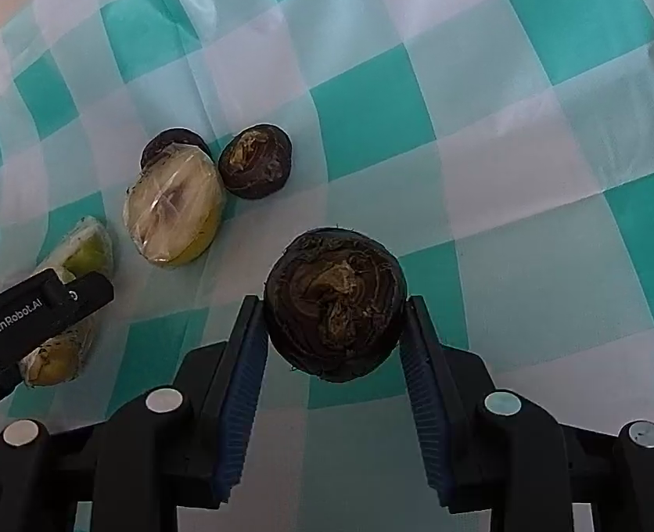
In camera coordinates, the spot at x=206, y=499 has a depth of 7.0cm.
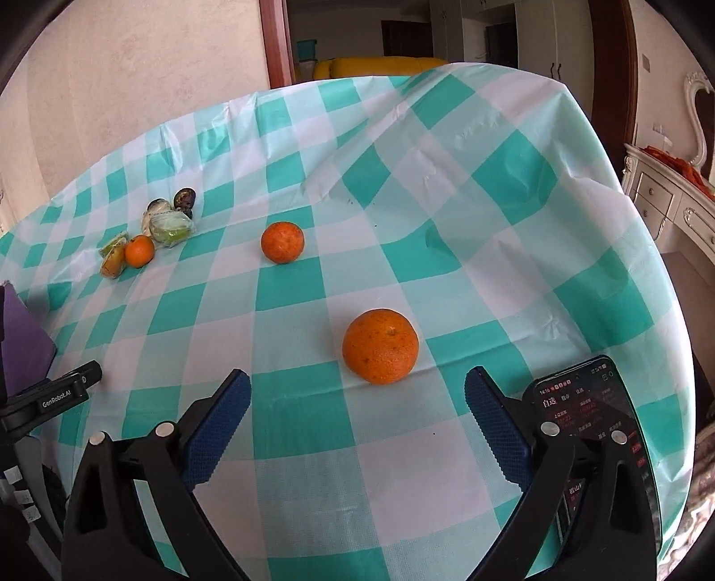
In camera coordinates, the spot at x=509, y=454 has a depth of 6.5cm.
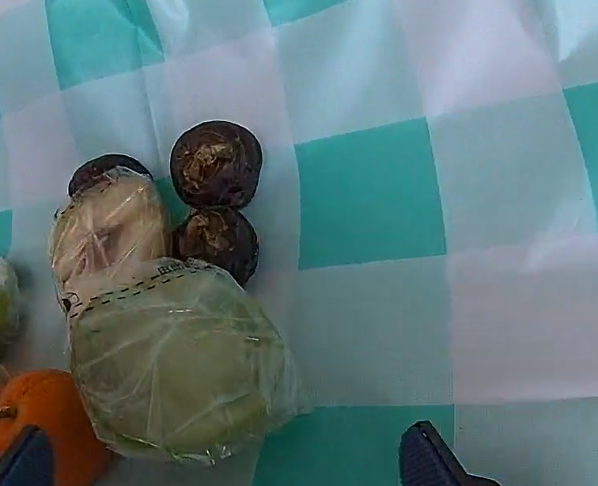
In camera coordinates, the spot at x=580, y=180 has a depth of 15.2cm.
